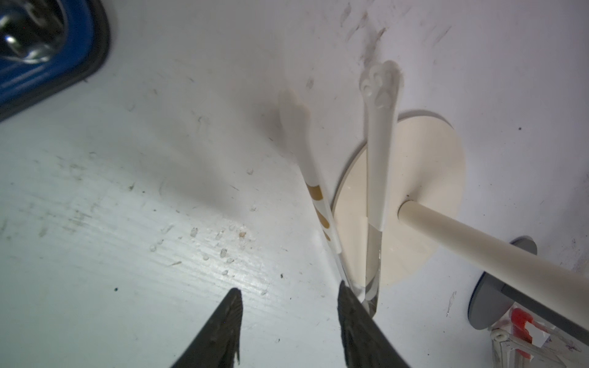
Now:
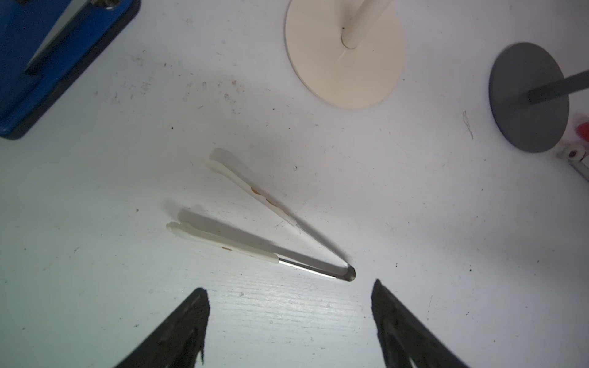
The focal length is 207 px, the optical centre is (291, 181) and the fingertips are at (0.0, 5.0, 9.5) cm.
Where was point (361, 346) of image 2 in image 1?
out of view
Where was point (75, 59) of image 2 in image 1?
out of view
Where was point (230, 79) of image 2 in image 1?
[239, 229]
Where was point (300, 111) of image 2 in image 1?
[313, 281]
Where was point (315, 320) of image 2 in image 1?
out of view
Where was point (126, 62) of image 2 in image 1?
[45, 167]
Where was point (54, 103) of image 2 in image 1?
out of view
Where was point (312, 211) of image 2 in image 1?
out of view
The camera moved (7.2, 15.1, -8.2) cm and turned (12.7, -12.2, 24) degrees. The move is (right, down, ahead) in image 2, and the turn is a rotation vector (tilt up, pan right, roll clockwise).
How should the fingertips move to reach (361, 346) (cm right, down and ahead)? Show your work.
In image 1: out of view, so can't triangulate
Estimated depth: about 21.8 cm
Right of the camera: about 7.5 cm
Down from the camera: about 16.3 cm
Offset = (right, down, depth) - fingertips = (7.5, 16.3, 21.8) - (0.0, 5.0, 9.5) = (7.5, 11.3, 12.3) cm
Between the fingers? no
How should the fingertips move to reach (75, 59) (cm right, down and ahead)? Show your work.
In image 1: out of view, so can't triangulate
Estimated depth: about 16.4 cm
Right of the camera: about -17.2 cm
Down from the camera: about -9.1 cm
Offset = (right, down, depth) - fingertips = (-17.2, -9.1, 16.4) - (0.0, 5.0, 9.5) = (-17.2, -14.1, 6.9) cm
Between the fingers? no
